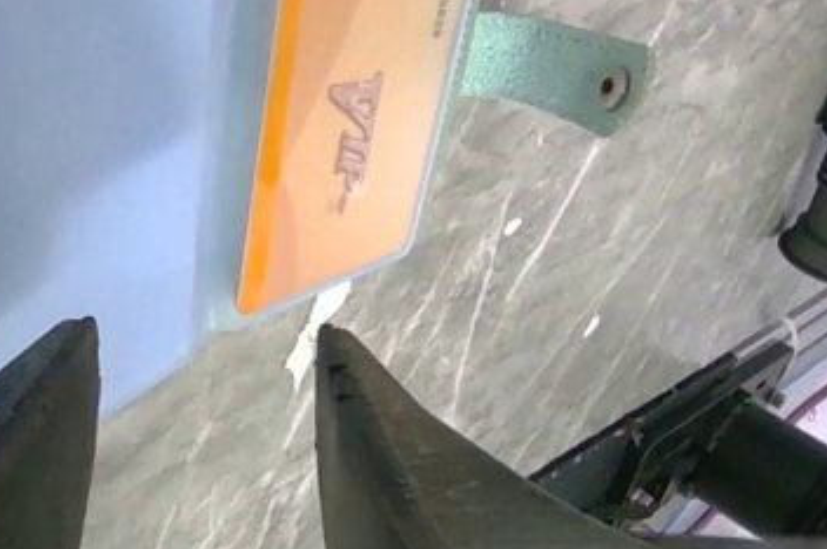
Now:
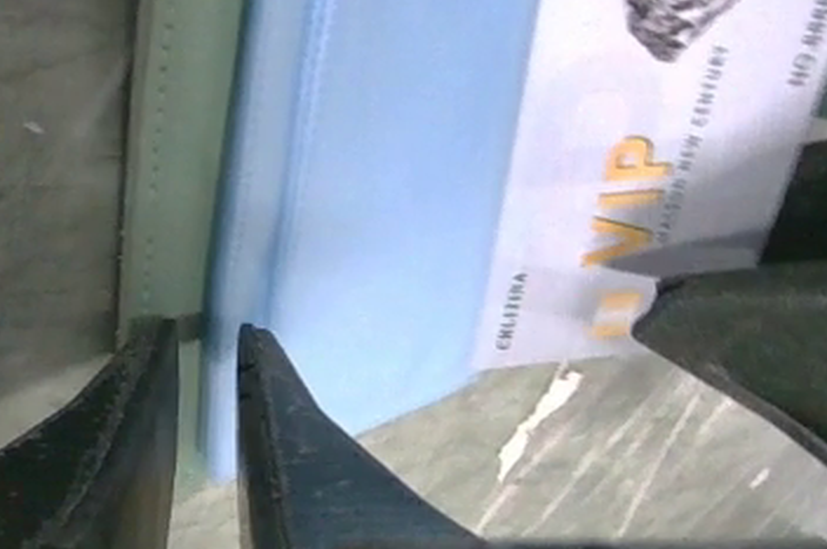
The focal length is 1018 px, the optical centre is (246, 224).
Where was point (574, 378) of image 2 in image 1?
[342, 284]
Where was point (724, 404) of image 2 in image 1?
[523, 272]
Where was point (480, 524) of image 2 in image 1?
[291, 431]
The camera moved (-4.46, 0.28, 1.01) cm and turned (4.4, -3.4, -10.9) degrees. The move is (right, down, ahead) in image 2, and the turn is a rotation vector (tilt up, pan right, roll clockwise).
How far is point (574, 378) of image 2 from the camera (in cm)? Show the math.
Match in image 1: (342, 284)
Lens distortion: small
Corrected for the turn = (342, 284) rotated by (-4.4, 3.4, 10.9) degrees = (383, 386)
Disparity in x = 383 - 574 = -191 px
Pixels from centre = 383 - 246 = 137 px
Depth = (focal length · move right - pixels from centre · move ahead) / disparity = (1018 · (-4.46) - 137 · 1.01) / (-191) = (-4540.28 - 138.37) / (-191) = -4678.65 / (-191) = 24.5 cm
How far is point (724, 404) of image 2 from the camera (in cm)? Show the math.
Match in image 1: (523, 272)
Lens distortion: small
Corrected for the turn = (523, 272) rotated by (-4.4, 3.4, 10.9) degrees = (569, 411)
Disparity in x = 569 - 724 = -155 px
Pixels from centre = 569 - 246 = 323 px
Depth = (focal length · move right - pixels from centre · move ahead) / disparity = (1018 · (-4.46) - 323 · 1.01) / (-155) = (-4540.28 - 326.23) / (-155) = -4866.51 / (-155) = 31.4 cm
